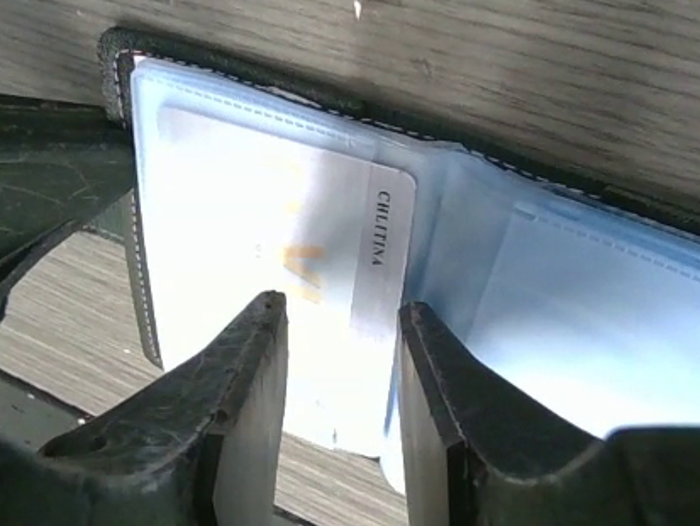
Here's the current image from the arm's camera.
Compared with the whitish credit card at (275, 206), is the spot at (504, 117) closer to the camera?
Answer: yes
From where this photo was taken, how far away is the spot at (14, 109) in mm? A rough figure will do. Say it as you would aloud.
Answer: one hundred forty-six millimetres
Tell me the distance from the viewpoint to the spot at (202, 189). [mm] A rough figure will do. Say it as you would aloud.
Answer: one hundred fifty-four millimetres
When you look at this picture and think about how far things are from the camera, which would you say is nearer, the spot at (4, 386) or the spot at (614, 326)?
Answer: the spot at (614, 326)
Quick one: depth of the spot at (651, 134) in mm? A rough figure will do. Say it as you would aloud.
Answer: one hundred fourteen millimetres
Along the viewing direction, how far away is the spot at (472, 55) in mm? A rough figure will do. Say it as you would aloud.
Answer: one hundred nineteen millimetres
The spot at (472, 55) and the spot at (651, 134): distance in mm? A rough figure will do. Say it as you would aloud.
Answer: thirty-one millimetres
how far the whitish credit card at (275, 206) from the spot at (202, 189)
[mm] A rough figure will do. Say it as you would aloud.
Answer: seventeen millimetres
